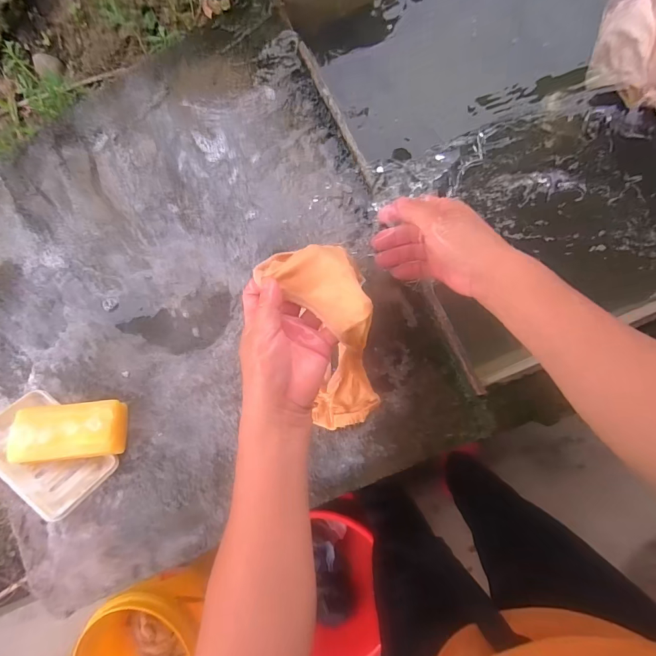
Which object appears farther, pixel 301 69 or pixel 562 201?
pixel 301 69

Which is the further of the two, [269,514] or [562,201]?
[562,201]

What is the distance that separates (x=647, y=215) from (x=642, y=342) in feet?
0.88

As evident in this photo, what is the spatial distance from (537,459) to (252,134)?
1.15 meters

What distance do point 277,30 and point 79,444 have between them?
57.7 centimetres

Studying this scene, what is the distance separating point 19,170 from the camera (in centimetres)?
55.9

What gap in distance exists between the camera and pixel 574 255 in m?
0.42

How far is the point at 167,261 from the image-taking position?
493 millimetres

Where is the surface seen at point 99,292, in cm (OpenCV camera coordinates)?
(-30.2, -4.7, 49.9)

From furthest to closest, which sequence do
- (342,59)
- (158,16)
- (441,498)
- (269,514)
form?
(441,498) > (158,16) > (342,59) > (269,514)

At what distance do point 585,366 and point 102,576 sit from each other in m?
0.57

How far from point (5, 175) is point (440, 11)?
2.473ft

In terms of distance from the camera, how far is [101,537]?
465mm

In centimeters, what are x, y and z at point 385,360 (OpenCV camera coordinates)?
(6.7, 3.8, 44.1)

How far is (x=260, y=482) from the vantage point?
0.950 ft

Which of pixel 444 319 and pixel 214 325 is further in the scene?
pixel 214 325

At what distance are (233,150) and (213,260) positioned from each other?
5.92 inches

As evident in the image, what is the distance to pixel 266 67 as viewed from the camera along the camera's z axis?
502 millimetres

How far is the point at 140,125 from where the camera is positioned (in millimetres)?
525

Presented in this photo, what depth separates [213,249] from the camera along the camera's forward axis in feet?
1.58

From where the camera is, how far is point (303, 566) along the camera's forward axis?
283mm

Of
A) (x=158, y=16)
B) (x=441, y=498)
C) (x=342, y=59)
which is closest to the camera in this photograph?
(x=342, y=59)

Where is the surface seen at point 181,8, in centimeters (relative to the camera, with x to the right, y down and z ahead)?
(-31.2, -68.3, 80.5)
